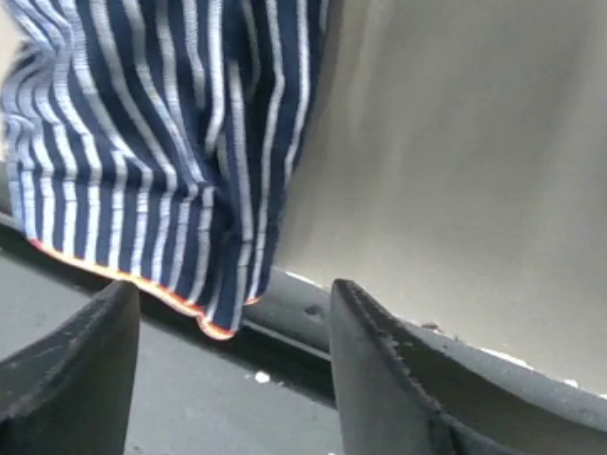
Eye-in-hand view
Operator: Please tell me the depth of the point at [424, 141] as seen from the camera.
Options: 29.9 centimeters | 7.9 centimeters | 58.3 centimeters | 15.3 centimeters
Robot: 15.3 centimeters
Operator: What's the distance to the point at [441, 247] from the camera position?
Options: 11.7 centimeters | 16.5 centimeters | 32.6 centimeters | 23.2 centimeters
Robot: 16.5 centimeters
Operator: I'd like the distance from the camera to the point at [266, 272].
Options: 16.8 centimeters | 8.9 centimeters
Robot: 16.8 centimeters
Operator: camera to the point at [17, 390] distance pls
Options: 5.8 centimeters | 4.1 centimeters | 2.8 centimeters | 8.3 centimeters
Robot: 8.3 centimeters
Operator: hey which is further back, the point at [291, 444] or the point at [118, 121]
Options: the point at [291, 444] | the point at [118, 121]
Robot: the point at [291, 444]
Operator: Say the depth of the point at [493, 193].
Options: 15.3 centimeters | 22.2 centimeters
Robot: 15.3 centimeters
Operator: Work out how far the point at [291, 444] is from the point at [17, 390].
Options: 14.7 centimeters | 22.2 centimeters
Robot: 14.7 centimeters
